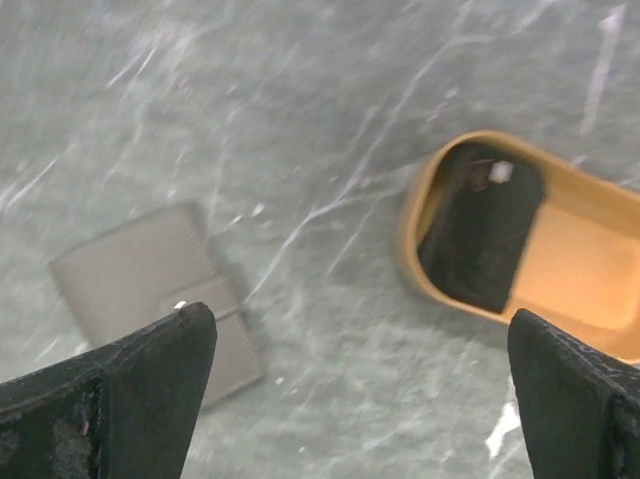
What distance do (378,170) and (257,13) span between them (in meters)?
0.117

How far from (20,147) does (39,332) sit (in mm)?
100

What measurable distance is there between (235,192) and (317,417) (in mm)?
144

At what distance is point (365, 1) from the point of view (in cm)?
32.2

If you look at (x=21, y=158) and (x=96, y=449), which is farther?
(x=21, y=158)

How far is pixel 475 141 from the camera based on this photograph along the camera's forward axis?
29.3cm

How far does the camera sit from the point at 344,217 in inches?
12.45

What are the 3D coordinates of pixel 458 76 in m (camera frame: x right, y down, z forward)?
(0.091, -0.106, 0.328)

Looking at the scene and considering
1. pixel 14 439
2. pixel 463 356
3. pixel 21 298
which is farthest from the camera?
pixel 463 356

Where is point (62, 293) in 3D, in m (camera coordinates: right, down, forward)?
(-0.133, 0.028, 0.282)

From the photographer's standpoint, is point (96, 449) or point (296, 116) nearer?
point (96, 449)

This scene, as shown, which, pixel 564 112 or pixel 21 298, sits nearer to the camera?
pixel 21 298

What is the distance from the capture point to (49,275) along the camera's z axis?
29.6 cm

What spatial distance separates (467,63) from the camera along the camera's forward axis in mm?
329

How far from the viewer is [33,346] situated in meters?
0.294

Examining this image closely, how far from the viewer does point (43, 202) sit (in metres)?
0.296

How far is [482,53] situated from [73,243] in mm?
274

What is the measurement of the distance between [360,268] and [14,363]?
19.6cm

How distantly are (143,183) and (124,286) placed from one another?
0.060 metres

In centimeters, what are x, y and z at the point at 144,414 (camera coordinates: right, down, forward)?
(-3.6, 3.6, 10.9)

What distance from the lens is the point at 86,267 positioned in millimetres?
281

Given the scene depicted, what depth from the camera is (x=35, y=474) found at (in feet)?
0.250

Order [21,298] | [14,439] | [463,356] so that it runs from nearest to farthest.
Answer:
[14,439], [21,298], [463,356]
